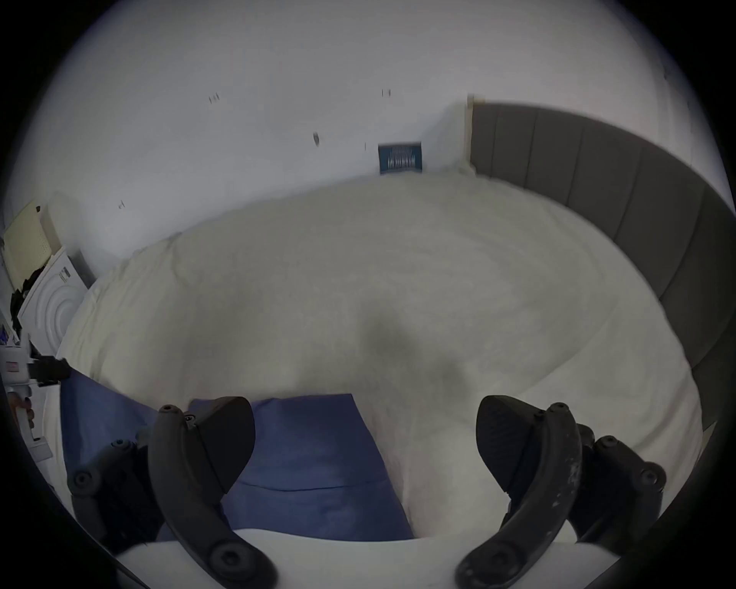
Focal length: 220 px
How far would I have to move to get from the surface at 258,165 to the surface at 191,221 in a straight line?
about 38.3 cm
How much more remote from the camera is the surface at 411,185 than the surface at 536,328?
about 34.8 cm
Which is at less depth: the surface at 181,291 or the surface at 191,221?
the surface at 181,291
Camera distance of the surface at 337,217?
about 43.3 cm
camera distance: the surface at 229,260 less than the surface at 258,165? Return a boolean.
true
